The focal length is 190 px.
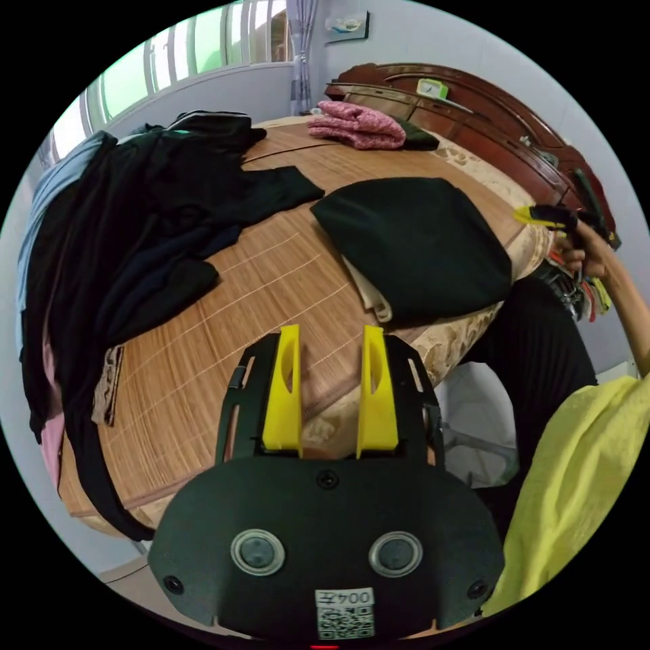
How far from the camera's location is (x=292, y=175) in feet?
1.293

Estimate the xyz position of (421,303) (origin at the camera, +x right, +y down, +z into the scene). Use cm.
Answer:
(12.3, -3.6, 23.0)

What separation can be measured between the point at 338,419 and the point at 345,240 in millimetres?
233

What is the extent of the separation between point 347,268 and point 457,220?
0.240 meters

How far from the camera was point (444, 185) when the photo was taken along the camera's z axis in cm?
28.4

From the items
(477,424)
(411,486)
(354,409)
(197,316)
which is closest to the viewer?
(411,486)

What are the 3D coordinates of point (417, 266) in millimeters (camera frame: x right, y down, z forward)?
(123, -89, 235)

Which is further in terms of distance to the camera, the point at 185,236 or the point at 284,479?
the point at 185,236

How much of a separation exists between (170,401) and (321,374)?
21.0 cm

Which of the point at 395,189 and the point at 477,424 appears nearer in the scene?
the point at 395,189

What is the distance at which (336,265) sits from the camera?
0.942 ft

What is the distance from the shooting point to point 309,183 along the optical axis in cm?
37.6

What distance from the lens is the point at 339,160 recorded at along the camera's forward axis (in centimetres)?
47.8

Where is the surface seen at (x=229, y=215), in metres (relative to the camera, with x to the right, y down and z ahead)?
(-0.189, -0.223, 0.300)

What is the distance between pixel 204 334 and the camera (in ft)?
0.771

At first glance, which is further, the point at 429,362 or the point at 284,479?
the point at 429,362

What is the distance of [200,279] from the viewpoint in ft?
0.807

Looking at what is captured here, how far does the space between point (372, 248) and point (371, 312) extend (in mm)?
87

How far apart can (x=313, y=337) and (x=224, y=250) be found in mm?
238

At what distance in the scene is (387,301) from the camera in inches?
8.90

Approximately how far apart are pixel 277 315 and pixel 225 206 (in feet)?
0.905

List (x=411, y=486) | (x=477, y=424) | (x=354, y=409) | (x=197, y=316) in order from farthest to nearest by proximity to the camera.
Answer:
1. (x=477, y=424)
2. (x=197, y=316)
3. (x=354, y=409)
4. (x=411, y=486)

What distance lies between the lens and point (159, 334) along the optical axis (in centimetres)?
23.1
